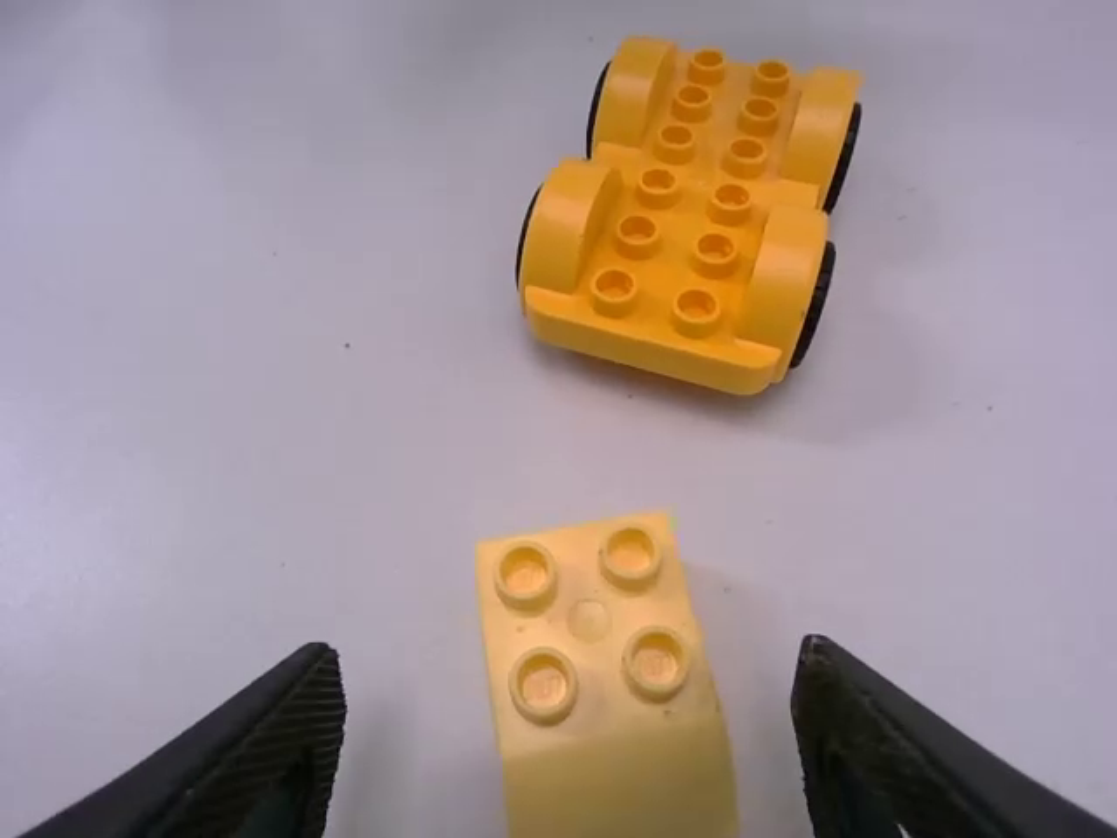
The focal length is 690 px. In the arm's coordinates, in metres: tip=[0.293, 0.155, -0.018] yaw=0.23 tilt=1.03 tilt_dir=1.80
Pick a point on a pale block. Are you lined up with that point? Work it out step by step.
Pale block: at (592, 618)
Going straight down, the gripper lands at: (565, 678)
Gap right in the image: about 0.004 m
Gap up in the image: about 0.008 m
Image right, in the arm's axes = (cos(yaw), sin(yaw)) = (cos(0.23), sin(0.23)) = (0.974, 0.228)
Image up, in the arm's axes = (-sin(yaw), cos(yaw)) = (-0.228, 0.974)
Move = gap right * image right + gap up * image up = 0.004 * (0.974, 0.228) + 0.008 * (-0.228, 0.974) = (0.002, 0.009) m
Goal = tip + move = (0.293, 0.155) + (0.002, 0.009) = (0.295, 0.164) m
Distance to move = sqrt(0.002^2 + 0.009^2) = 0.009 m
Lined up (within 0.02 m)? 0.009 < 0.02, so yes
